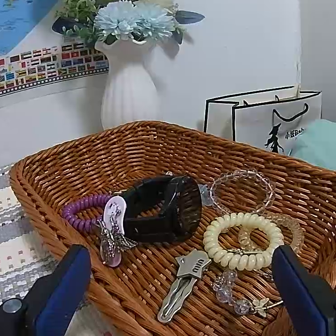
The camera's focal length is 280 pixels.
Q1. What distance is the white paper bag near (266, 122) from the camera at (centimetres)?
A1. 54.7 centimetres

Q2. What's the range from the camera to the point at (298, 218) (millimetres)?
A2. 209 millimetres

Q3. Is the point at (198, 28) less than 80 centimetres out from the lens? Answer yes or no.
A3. yes

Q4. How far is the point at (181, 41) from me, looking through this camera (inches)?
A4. 19.8 inches

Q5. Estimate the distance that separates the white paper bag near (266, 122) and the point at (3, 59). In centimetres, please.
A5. 50.5 centimetres

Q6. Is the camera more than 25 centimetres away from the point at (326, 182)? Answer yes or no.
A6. no

